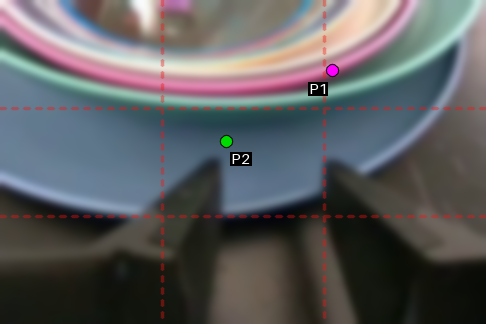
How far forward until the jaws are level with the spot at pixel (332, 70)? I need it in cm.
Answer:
2.7 centimetres
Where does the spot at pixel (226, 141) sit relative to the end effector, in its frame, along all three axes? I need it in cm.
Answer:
1.5 centimetres to the left / 0.0 centimetres up / 3.4 centimetres forward
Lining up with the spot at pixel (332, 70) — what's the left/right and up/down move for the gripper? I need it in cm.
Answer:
2.2 centimetres to the right / 2.9 centimetres up
